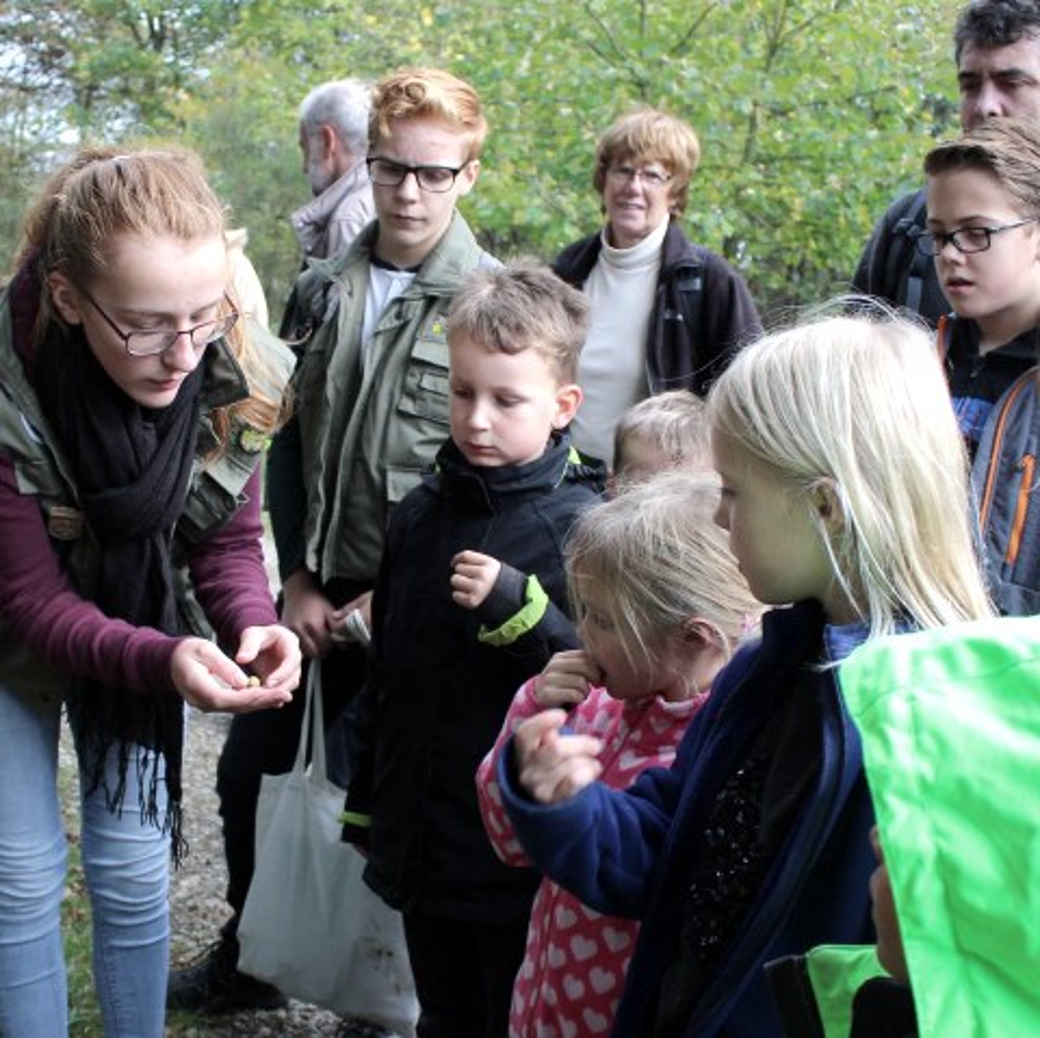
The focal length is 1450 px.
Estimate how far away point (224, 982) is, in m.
3.54
